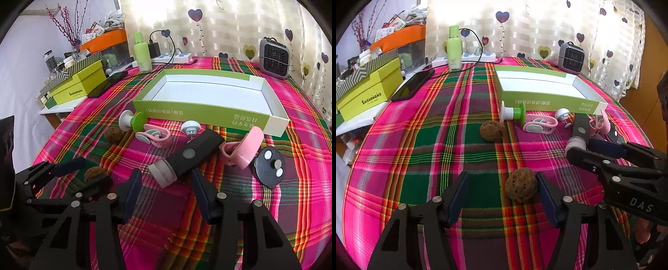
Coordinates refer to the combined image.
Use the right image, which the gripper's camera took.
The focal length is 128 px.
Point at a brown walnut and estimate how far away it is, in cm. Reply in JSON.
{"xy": [521, 187], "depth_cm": 10.1}
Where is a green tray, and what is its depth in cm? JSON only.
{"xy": [543, 102], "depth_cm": 19.3}
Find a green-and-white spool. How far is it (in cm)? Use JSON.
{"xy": [513, 113], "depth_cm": 16.2}
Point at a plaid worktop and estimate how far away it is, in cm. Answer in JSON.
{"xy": [415, 145], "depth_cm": 14.5}
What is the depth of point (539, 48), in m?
0.52
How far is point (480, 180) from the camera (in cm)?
12.3
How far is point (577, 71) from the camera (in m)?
0.42
